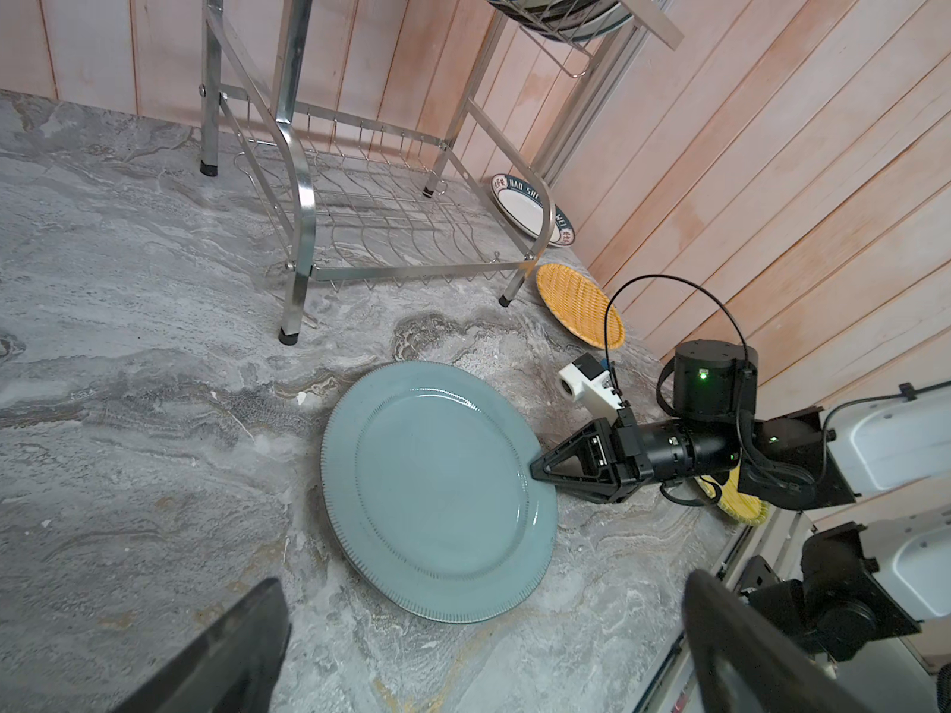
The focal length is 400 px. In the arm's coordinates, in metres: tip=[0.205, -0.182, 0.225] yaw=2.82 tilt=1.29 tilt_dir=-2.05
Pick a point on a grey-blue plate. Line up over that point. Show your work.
Grey-blue plate: pixel (441, 513)
Going straight down, the gripper lands at: (312, 706)
Gap right in the picture ≈ 0.070 m
Gap up in the picture ≈ 0.122 m
Picture right, in the arm's axes = (cos(yaw), sin(yaw)) = (cos(2.82), sin(2.82)) = (-0.949, 0.316)
Picture up, in the arm's axes = (-sin(yaw), cos(yaw)) = (-0.316, -0.949)
Move = gap right × picture right + gap up × picture up = 0.070 × (-0.949, 0.316) + 0.122 × (-0.316, -0.949) = (-0.105, -0.094) m
New position = tip + move = (0.205, -0.182) + (-0.105, -0.094) = (0.100, -0.276) m
Length of the move = √((-0.105)² + (-0.094)²) = 0.141 m
Lined up to begin with (within 0.02 m)? 0.141 ≥ 0.02, so no
